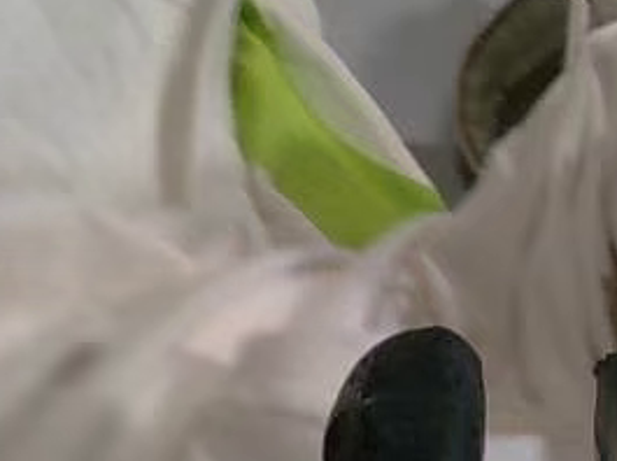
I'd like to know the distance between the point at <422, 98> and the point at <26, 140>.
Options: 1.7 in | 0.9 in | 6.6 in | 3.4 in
6.6 in
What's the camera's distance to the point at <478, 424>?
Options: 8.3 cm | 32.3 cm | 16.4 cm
8.3 cm
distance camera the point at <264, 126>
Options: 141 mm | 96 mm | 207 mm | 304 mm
304 mm
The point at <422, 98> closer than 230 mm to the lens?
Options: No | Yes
No
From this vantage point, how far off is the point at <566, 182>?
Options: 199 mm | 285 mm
199 mm
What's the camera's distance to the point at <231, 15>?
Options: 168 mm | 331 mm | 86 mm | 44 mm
331 mm
